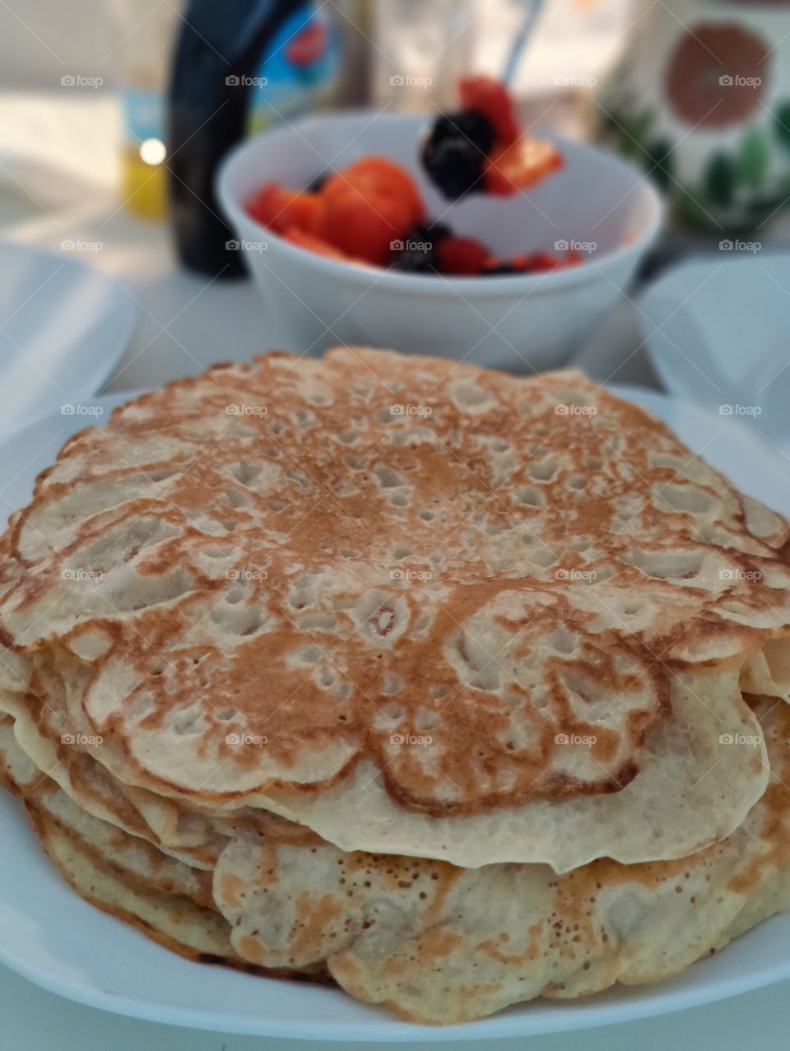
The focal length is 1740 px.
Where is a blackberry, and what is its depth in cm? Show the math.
Pixel: (458, 152)
Endpoints: (447, 197), (469, 109)
Apparent size = √((469 − 447)² + (197 − 109)²) = 91 px
True size ≈ 3.0 cm
Distance from the camera = focal length × true size / apparent size = 1740 × 3.0 / 91 = 57.4 cm
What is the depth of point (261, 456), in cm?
46.0
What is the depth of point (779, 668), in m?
0.421
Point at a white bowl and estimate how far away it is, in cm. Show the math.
Pixel: (432, 299)
Endpoints: (236, 232), (637, 264)
Apparent size = √((637 − 236)² + (264 − 232)²) = 402 px
True size ≈ 13.1 cm
Distance from the camera = focal length × true size / apparent size = 1740 × 13.1 / 402 = 56.7 cm
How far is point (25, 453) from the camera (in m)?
0.492
